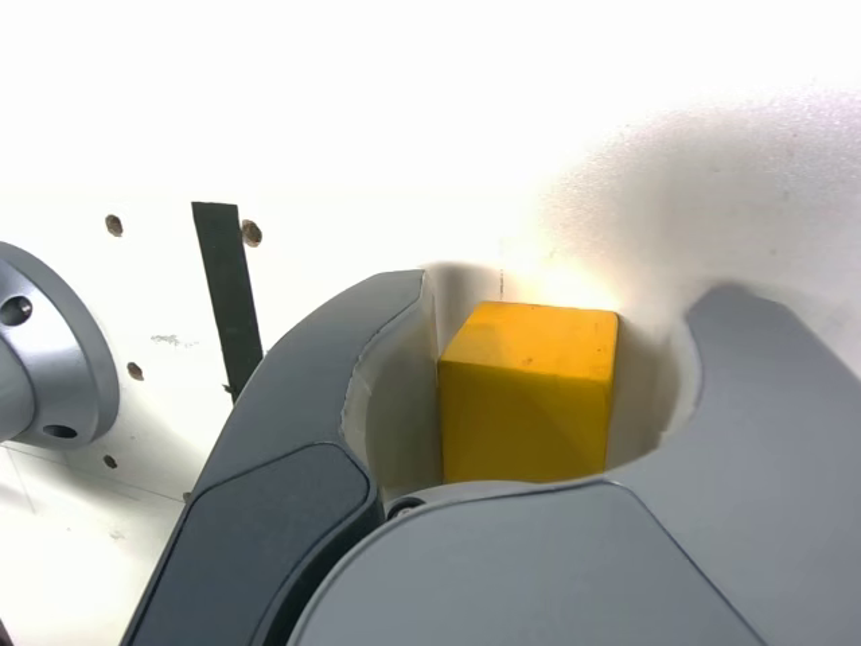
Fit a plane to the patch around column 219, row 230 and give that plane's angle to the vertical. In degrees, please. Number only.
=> 90
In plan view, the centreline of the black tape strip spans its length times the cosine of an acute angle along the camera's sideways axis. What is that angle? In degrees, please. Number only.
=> 87
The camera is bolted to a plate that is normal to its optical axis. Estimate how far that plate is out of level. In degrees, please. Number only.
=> 31
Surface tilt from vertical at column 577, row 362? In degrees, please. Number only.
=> 1
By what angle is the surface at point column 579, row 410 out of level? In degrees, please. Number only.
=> 7
